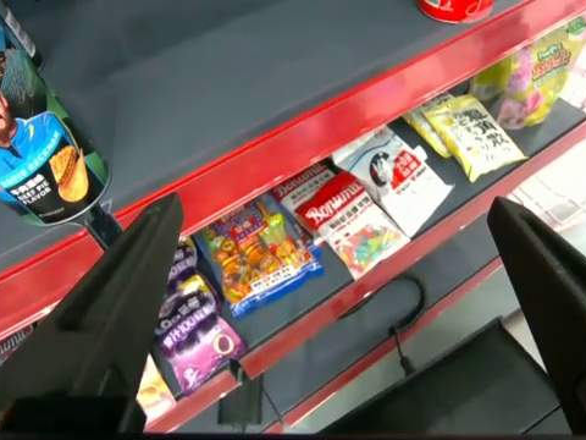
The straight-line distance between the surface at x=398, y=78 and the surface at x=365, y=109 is 1.5 inches.
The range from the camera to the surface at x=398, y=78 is 12.5 inches.
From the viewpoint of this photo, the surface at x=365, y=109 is 12.4 inches away.
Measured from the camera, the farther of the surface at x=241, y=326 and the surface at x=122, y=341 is the surface at x=241, y=326.
